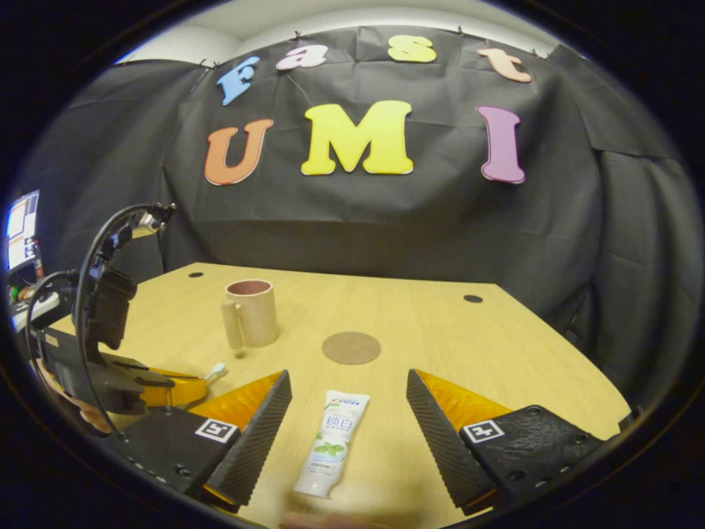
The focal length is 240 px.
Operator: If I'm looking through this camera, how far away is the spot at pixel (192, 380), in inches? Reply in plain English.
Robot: In camera coordinates, the spot at pixel (192, 380) has a depth of 7.5 inches.
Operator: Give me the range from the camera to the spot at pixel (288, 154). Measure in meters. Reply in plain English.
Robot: The z-distance from the camera to the spot at pixel (288, 154) is 0.719 meters.
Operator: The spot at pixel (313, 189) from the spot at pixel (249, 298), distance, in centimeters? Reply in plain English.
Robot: In the real scene, the spot at pixel (313, 189) and the spot at pixel (249, 298) are separated by 52.4 centimeters, point to point.
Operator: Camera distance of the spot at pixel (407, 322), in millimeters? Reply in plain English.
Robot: The camera is separated from the spot at pixel (407, 322) by 445 millimeters.
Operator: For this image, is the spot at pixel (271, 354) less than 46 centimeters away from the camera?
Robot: Yep
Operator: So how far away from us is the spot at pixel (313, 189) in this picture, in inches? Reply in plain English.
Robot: The spot at pixel (313, 189) appears at a camera distance of 28.4 inches.
